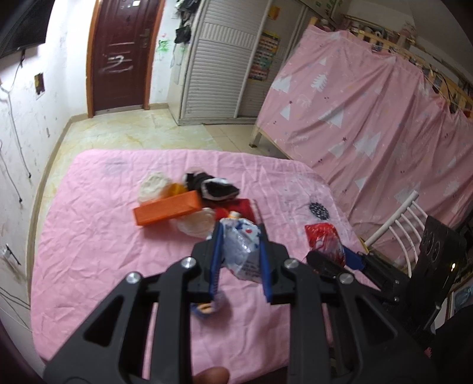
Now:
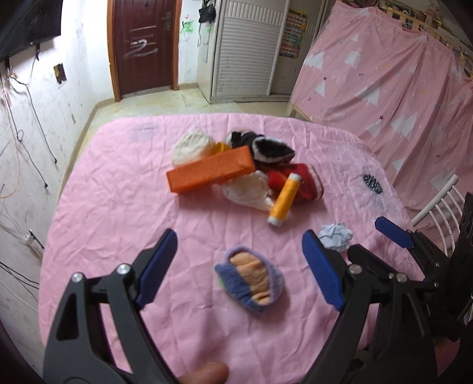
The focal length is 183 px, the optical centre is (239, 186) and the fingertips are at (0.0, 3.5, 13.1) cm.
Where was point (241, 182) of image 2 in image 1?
[192, 218]
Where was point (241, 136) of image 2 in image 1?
[194, 176]
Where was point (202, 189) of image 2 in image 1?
[161, 223]
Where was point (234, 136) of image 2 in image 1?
[188, 176]
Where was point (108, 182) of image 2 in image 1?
[86, 212]
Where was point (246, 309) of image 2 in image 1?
[197, 317]
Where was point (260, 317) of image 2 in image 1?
[209, 323]
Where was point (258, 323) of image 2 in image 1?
[208, 328]
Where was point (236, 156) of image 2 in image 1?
[187, 199]
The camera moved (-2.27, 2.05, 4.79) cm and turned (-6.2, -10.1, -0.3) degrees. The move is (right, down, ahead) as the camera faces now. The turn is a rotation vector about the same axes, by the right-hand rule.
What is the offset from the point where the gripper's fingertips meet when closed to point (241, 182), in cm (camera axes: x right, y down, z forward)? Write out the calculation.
In image 1: (192, 218)
Lens distortion: too large to triangulate
Depth by eye ≈ 19.4 cm
Right of the camera = (x - centre x) · depth / focal length = (241 - 239) · 19.4 / 183 = 0.2 cm
Down from the camera = (y - centre y) · depth / focal length = (182 - 186) · 19.4 / 183 = -0.4 cm
From the fingertips = (right, down, depth) - fingertips = (0.2, -0.4, 19.4) - (0.0, 3.5, 13.1) = (0.2, -3.9, 6.3) cm
Between the fingers? no
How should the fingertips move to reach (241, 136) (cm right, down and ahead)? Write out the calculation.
In image 1: (194, 176)
Lens distortion: too large to triangulate
Depth by eye ≈ 23.1 cm
Right of the camera ≈ 0.3 cm
Down from the camera ≈ -6.6 cm
From the fingertips = (right, down, depth) - fingertips = (0.3, -6.6, 23.1) - (0.0, 3.5, 13.1) = (0.3, -10.1, 10.0) cm
Between the fingers? no
